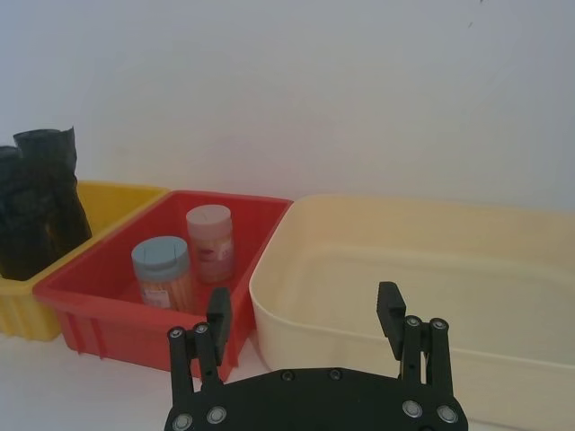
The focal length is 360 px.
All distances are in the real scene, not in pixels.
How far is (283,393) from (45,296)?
0.26 metres

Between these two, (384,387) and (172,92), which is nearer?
(384,387)

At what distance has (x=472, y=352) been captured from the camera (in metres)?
0.21

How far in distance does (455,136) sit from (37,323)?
472 mm

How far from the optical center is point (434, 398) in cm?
10.3

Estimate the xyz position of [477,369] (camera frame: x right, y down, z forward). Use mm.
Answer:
(117, 93, 213)

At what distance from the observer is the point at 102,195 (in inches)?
19.13

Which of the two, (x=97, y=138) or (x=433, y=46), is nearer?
(x=433, y=46)

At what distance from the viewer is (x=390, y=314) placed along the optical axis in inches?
6.05

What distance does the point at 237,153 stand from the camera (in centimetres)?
49.1

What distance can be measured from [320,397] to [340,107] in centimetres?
38.2

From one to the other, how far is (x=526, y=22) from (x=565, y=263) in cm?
25.0

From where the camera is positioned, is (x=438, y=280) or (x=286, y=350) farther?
(x=438, y=280)

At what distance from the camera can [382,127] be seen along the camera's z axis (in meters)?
0.43

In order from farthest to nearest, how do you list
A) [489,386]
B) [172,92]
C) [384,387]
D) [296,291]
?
[172,92] → [296,291] → [489,386] → [384,387]

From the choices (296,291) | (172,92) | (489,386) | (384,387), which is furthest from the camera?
(172,92)

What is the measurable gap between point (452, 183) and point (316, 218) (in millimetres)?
175

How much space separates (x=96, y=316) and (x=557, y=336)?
1.284 ft

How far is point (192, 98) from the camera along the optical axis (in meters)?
0.47

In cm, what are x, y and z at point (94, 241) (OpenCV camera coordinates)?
(-18.6, 2.6, 34.5)

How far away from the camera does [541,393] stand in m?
0.21

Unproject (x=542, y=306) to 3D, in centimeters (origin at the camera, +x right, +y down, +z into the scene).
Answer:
(25.3, 8.9, 34.4)

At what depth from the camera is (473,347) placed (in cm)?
30.5
